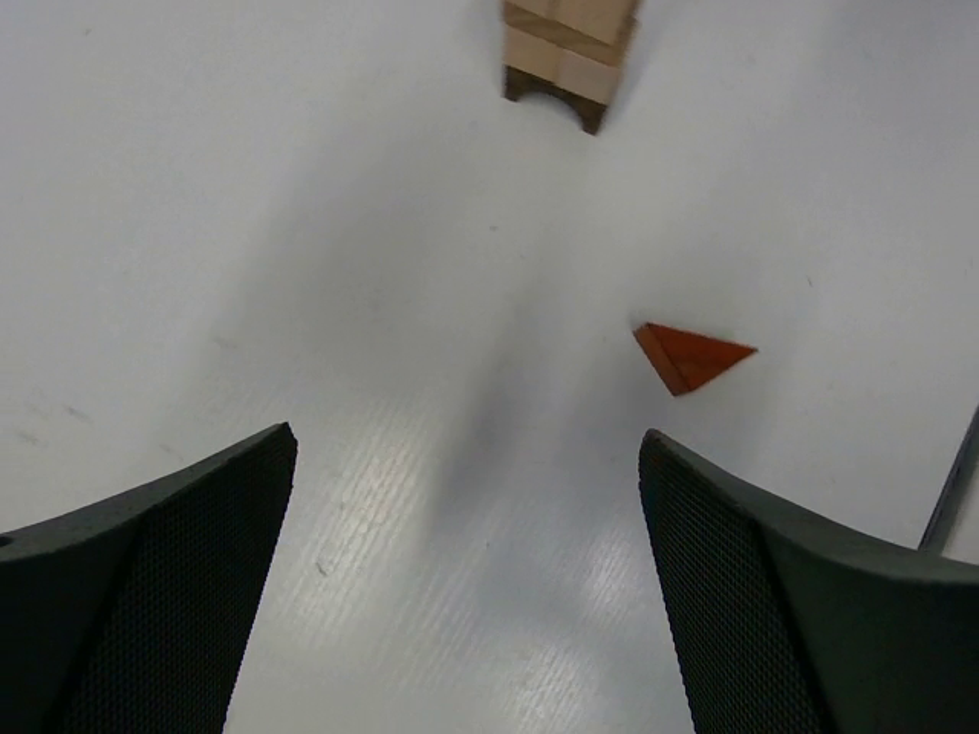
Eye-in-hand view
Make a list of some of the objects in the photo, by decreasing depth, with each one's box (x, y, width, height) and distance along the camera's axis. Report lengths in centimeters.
- wooden block: [505, 67, 102, 68], 32.5 cm
- red triangular block: [633, 324, 124, 72], 30.5 cm
- wooden block: [557, 50, 64, 56], 29.9 cm
- wooden block: [505, 26, 56, 57], 29.8 cm
- wooden block: [503, 2, 135, 64], 27.7 cm

